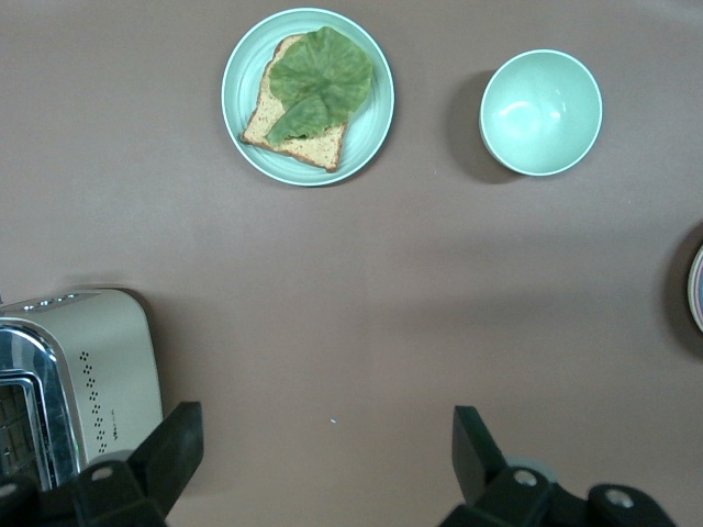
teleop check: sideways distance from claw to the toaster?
24.3 centimetres to the left

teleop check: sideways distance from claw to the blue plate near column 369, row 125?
2.7 centimetres to the right

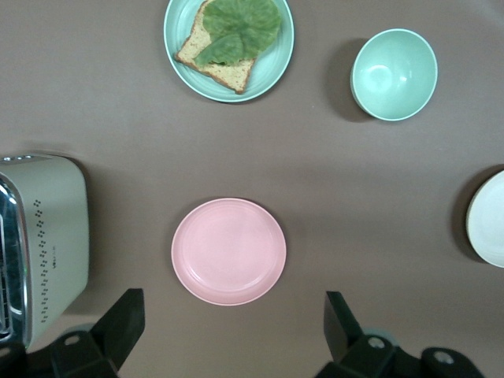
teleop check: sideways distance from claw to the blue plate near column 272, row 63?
3.8 centimetres to the right

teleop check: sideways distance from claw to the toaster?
25.8 centimetres to the left

